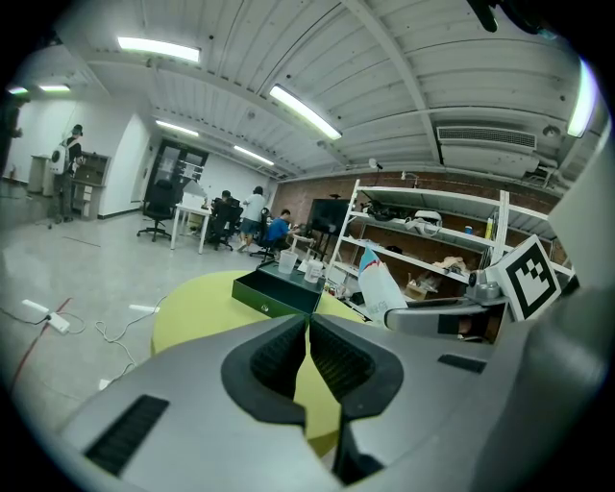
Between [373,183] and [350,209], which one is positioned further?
[373,183]

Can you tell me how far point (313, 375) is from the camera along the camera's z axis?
0.23 metres

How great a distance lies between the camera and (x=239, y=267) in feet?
8.20

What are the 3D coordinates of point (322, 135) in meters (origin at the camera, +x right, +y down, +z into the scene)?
(0.366, -2.401, 2.781)

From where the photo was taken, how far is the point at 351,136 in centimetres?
253.1

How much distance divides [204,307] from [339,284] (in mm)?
1910

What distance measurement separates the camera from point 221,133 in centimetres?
330.3

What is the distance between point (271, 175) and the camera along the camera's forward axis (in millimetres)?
5623

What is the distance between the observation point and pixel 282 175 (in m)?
5.72

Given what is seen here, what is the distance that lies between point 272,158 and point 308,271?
5.00m

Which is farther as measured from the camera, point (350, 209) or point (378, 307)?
point (350, 209)

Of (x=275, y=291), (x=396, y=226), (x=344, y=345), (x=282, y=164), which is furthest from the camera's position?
(x=282, y=164)

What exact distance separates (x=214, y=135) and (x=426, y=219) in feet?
17.41

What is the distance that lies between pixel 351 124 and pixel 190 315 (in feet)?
10.59

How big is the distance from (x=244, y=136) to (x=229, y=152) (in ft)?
4.71

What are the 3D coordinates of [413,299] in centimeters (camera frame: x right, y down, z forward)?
(130.5, 66.9, 146.9)

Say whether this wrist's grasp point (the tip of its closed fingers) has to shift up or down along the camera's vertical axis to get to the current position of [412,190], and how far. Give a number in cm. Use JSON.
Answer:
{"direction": "up", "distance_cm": 79.7}

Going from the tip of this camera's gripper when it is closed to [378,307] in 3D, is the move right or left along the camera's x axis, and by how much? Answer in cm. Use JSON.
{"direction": "right", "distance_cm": 8.0}

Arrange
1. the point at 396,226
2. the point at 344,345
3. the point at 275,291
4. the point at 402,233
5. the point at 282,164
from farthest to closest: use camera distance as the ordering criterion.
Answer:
the point at 282,164
the point at 402,233
the point at 396,226
the point at 275,291
the point at 344,345

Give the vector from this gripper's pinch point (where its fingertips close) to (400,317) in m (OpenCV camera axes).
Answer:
(0.089, 0.022, 0.015)

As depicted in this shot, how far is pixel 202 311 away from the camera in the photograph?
11.61 inches

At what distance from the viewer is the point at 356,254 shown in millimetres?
2817

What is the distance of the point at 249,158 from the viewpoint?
469.2 cm

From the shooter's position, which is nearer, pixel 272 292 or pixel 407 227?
pixel 272 292

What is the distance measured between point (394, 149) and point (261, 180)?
486.9cm

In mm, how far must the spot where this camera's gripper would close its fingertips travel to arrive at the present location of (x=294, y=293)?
401

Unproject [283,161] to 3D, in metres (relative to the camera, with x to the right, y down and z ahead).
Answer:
(-0.763, -2.879, 4.662)
